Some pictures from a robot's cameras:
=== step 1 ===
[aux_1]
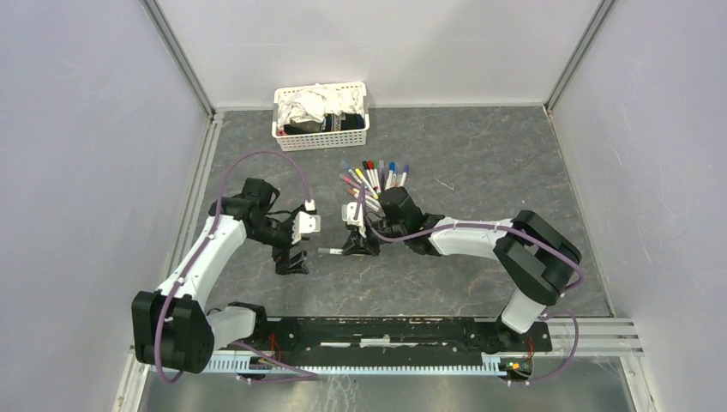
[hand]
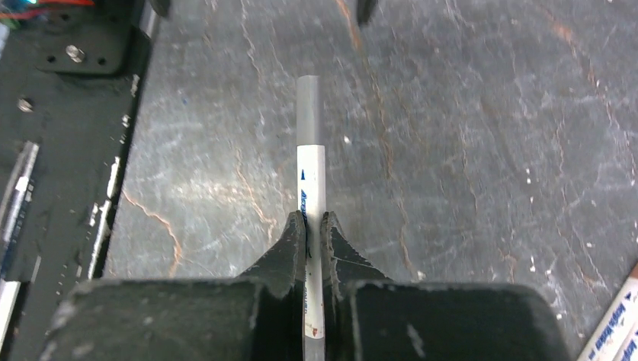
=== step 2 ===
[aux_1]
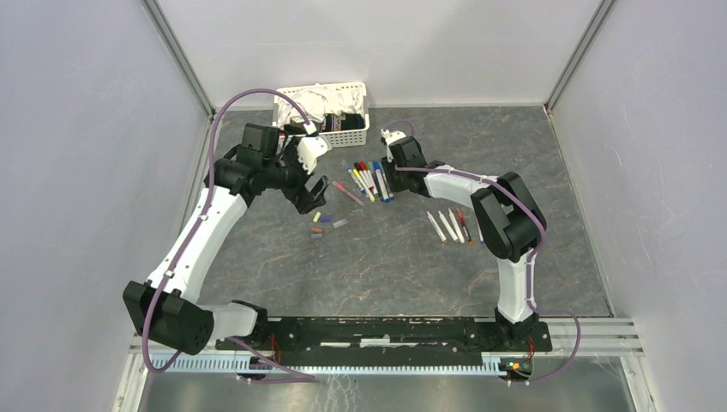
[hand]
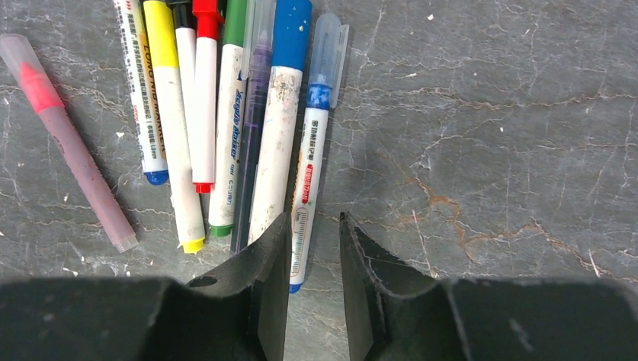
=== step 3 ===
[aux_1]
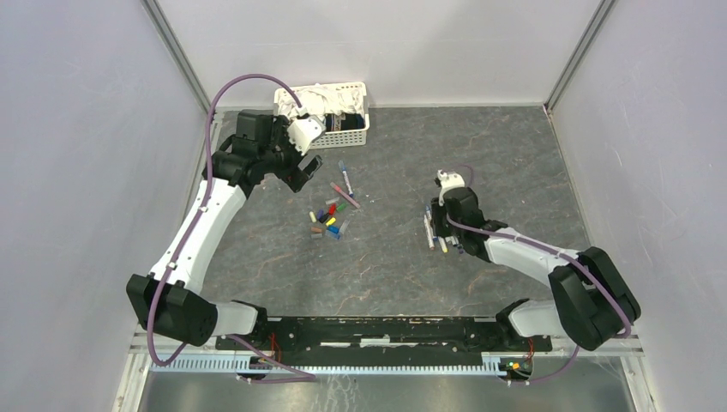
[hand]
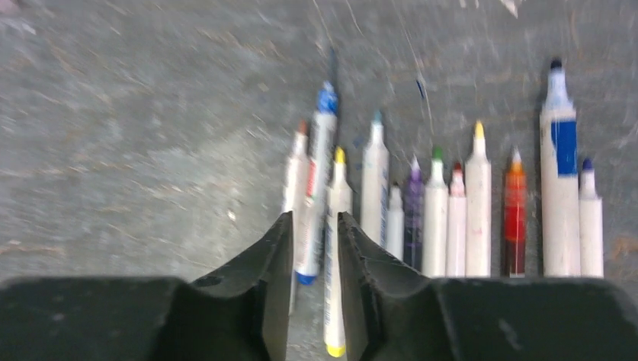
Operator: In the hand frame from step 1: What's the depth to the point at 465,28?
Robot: Approximately 26.8 cm
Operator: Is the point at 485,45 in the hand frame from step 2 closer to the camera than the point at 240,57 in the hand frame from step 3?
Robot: Yes
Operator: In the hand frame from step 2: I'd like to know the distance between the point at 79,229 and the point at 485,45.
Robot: Approximately 22.9 cm
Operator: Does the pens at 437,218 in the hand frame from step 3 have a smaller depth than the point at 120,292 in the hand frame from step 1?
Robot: No
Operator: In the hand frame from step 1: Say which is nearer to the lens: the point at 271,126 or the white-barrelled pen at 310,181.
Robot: The white-barrelled pen at 310,181
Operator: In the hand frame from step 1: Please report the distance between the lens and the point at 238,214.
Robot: Approximately 22.9 cm
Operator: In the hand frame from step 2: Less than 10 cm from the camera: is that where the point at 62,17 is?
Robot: No
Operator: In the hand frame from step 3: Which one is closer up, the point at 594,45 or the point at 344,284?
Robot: The point at 344,284
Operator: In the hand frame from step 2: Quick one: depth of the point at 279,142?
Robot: Approximately 15.3 cm
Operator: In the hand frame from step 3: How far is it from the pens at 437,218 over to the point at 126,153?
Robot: Approximately 18.0 cm
